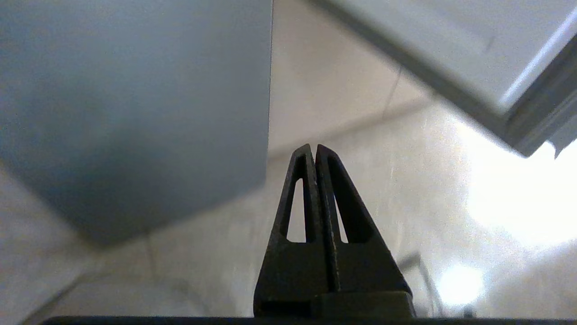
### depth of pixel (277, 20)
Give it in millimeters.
Approximately 821 millimeters

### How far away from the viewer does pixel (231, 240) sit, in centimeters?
Approximately 104.8 centimeters

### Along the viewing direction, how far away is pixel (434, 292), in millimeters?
Approximately 974 millimeters

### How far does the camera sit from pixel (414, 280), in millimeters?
Approximately 995 millimeters

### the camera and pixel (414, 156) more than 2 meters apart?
Nope

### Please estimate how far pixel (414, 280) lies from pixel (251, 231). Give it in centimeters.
Approximately 59.3 centimeters

